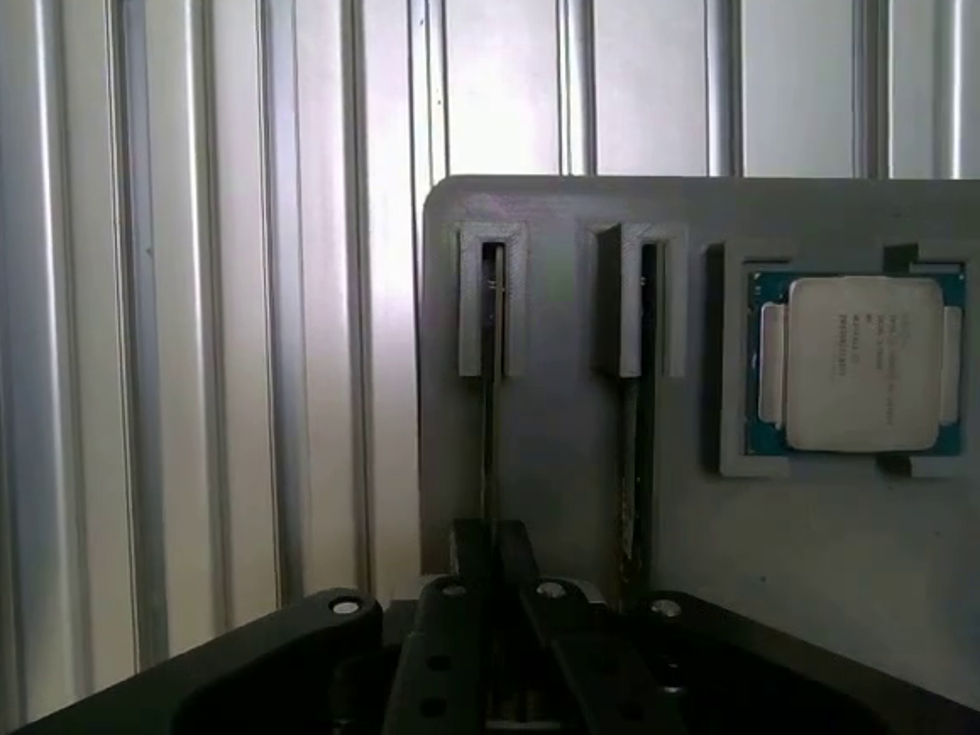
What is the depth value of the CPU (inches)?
6.2 in
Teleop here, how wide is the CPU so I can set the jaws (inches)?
2.0 in
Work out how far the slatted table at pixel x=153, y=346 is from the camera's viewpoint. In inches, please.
7.1 in
